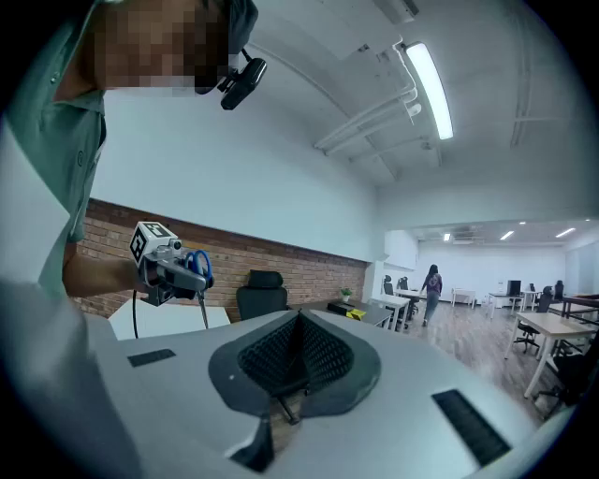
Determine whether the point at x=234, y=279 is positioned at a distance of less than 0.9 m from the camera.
No.

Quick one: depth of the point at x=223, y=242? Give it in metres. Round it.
Roughly 1.1 m.

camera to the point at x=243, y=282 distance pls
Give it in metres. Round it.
Roughly 1.2 m.

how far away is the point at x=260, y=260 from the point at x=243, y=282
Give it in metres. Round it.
Roughly 0.3 m.

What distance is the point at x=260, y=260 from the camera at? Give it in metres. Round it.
Roughly 1.4 m.

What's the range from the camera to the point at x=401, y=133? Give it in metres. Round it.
Roughly 1.4 m.

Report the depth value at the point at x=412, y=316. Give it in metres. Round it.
Roughly 3.2 m.

